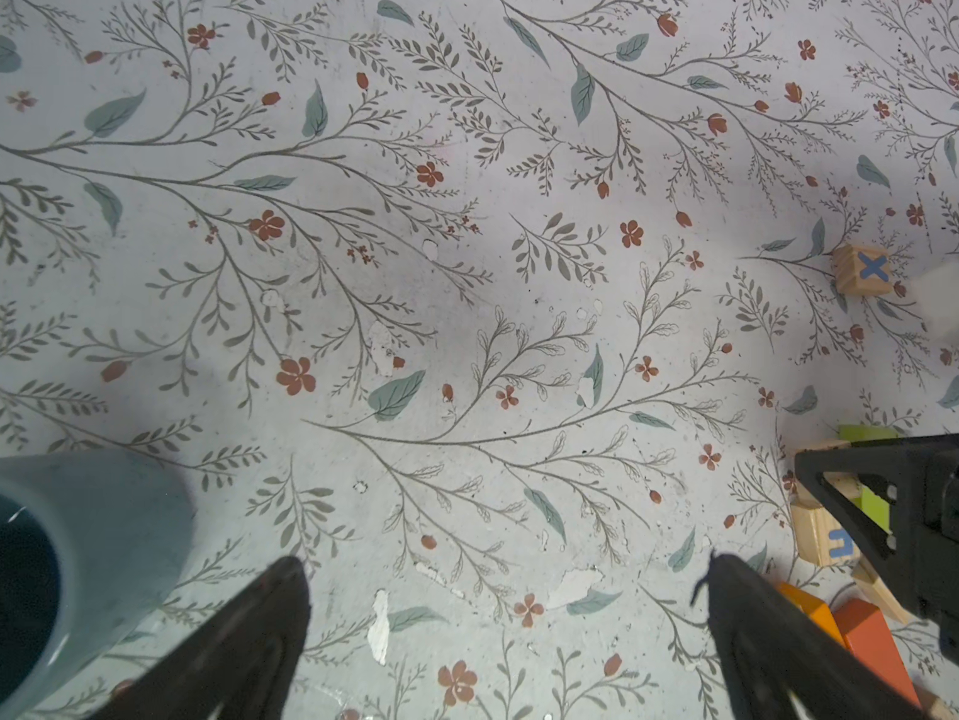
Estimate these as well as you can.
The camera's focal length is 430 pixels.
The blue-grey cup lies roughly 5.6 in from the fingertips.
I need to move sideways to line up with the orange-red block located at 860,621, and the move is 8.0 in to the right.
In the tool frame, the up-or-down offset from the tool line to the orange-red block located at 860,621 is 6.3 in down.
